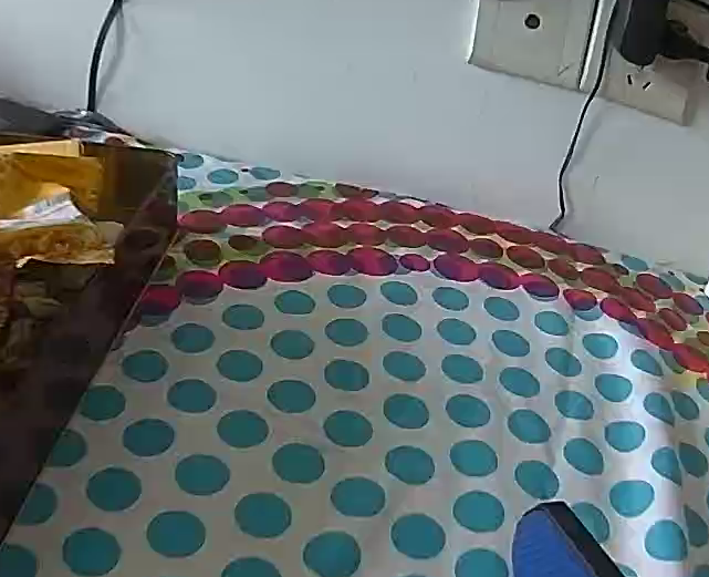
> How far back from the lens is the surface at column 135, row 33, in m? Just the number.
0.517
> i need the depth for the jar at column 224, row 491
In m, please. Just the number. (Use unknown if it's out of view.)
unknown
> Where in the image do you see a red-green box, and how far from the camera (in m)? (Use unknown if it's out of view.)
unknown
